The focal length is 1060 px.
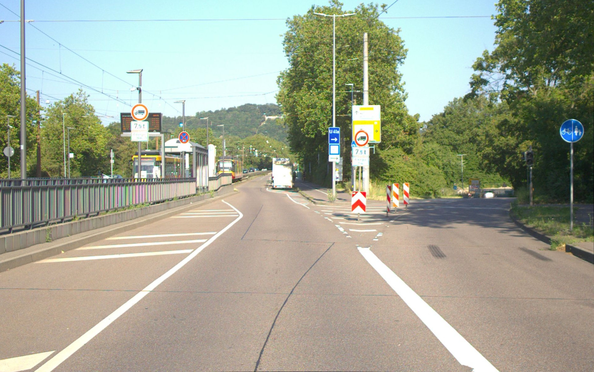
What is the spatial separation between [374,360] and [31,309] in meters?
4.73

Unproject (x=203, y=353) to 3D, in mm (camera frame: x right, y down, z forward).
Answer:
(-797, 1473, 9185)

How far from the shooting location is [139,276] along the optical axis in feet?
53.7

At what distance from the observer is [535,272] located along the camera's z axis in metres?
18.3

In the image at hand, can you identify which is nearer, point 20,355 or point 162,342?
point 20,355

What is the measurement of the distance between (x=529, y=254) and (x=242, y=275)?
8232 mm

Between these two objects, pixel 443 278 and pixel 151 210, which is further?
pixel 151 210

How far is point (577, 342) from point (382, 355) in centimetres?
223

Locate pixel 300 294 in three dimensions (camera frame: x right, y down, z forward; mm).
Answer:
(79, 1473, 13972)

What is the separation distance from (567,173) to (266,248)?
144 ft

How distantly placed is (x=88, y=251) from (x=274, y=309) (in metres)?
9.61

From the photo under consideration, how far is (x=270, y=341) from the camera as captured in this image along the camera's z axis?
32.4ft

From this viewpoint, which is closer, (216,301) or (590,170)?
(216,301)

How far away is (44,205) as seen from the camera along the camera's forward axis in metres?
20.7

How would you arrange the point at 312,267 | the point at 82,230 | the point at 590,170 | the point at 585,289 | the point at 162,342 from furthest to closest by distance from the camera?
the point at 590,170, the point at 82,230, the point at 312,267, the point at 585,289, the point at 162,342

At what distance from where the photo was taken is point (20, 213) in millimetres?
18938

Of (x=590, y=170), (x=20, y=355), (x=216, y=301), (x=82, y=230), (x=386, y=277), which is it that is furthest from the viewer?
(x=590, y=170)

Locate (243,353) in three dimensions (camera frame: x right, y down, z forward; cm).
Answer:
(-45, 149, 927)

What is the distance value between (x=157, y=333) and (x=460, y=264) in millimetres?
10367

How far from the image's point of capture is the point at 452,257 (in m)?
21.4

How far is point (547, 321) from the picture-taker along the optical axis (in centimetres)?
1169

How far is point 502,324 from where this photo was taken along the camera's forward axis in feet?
37.2

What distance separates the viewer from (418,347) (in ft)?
31.5
